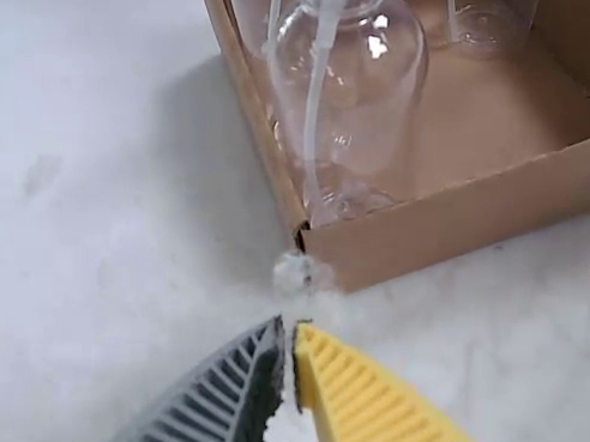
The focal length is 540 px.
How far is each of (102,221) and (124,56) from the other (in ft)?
0.349

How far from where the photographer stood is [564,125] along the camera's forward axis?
0.749 ft

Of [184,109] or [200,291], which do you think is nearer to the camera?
[200,291]

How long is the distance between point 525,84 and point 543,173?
3.49 inches

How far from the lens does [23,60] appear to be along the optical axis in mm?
299

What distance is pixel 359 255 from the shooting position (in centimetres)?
17.8

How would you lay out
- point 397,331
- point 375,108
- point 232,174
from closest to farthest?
point 375,108
point 397,331
point 232,174

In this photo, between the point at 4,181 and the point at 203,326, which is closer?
the point at 203,326

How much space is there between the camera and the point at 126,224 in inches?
8.95

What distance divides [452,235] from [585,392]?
6.5 cm

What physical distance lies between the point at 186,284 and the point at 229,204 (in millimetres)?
40

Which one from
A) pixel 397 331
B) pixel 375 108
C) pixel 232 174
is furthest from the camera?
pixel 232 174

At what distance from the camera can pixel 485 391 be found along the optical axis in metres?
0.171

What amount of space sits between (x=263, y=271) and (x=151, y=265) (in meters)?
0.044

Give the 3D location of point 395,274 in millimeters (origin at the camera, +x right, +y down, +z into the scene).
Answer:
(37, 20, 197)

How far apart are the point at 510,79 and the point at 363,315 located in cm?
13.6

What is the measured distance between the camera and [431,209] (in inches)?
6.65

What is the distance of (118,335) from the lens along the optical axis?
19.8 centimetres

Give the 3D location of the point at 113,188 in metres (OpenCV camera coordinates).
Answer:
(-0.078, -0.014, 0.239)

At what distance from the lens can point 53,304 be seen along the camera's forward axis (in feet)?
0.685

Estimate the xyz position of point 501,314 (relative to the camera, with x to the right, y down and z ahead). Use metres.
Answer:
(0.072, 0.033, 0.186)

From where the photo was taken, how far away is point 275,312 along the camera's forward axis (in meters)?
0.196
